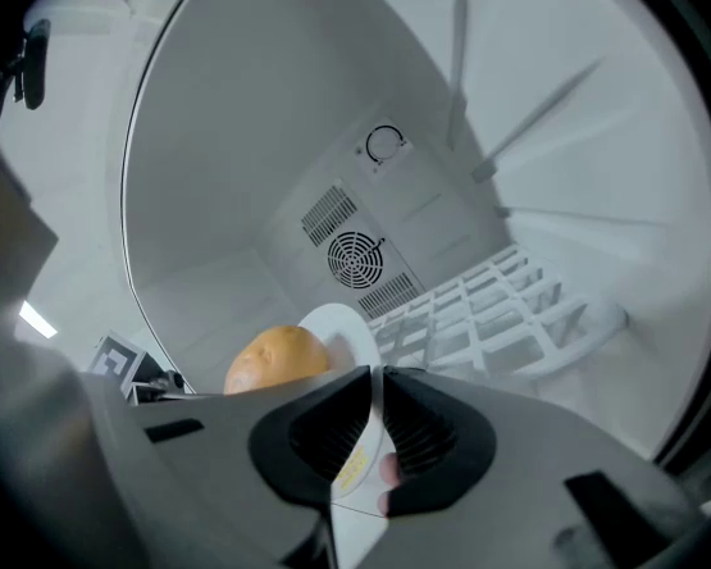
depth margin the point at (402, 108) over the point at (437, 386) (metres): 0.084
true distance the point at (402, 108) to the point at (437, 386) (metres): 0.254
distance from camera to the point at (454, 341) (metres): 0.120
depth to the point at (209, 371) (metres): 0.215
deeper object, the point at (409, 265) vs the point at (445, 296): point at (409, 265)
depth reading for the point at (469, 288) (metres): 0.161
